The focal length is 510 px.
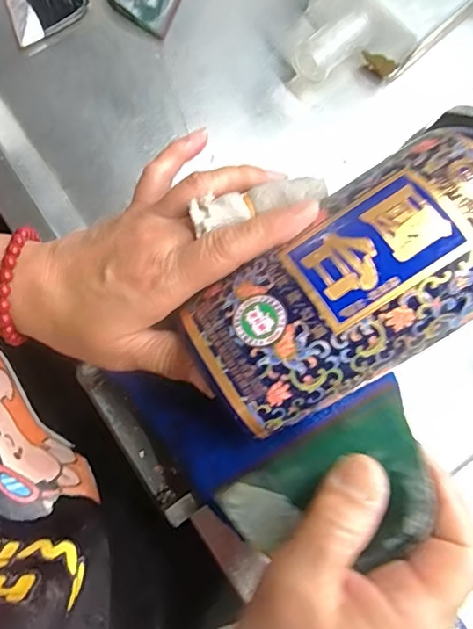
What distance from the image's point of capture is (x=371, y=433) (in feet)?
0.77

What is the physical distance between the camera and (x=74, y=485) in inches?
10.92

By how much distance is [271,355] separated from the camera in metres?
0.22

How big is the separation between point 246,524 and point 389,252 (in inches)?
5.52

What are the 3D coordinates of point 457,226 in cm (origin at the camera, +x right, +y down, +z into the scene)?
(8.8, -3.7, 21.9)

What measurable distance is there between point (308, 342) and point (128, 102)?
237mm

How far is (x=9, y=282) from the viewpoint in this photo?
24.9 centimetres

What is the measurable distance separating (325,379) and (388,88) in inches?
10.95

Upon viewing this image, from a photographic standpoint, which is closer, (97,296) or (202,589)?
(97,296)

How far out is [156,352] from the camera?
24.7 cm

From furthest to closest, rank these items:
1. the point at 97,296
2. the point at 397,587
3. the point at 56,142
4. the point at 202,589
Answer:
the point at 56,142, the point at 202,589, the point at 97,296, the point at 397,587

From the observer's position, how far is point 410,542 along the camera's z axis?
22.5 cm

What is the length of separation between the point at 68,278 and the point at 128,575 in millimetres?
160

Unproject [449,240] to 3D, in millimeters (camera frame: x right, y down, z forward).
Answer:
(84, -31, 219)

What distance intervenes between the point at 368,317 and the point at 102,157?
0.22 metres

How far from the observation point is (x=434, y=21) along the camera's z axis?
359mm

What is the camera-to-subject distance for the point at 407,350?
0.772 feet

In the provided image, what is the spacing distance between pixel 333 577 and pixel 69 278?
172 mm

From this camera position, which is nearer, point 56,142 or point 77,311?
point 77,311

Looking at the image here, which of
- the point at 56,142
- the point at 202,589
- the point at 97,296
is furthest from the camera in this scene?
the point at 56,142

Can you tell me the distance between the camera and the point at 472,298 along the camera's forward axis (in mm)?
230

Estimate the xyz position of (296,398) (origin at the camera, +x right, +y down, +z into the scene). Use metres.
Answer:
(0.024, 0.036, 0.232)
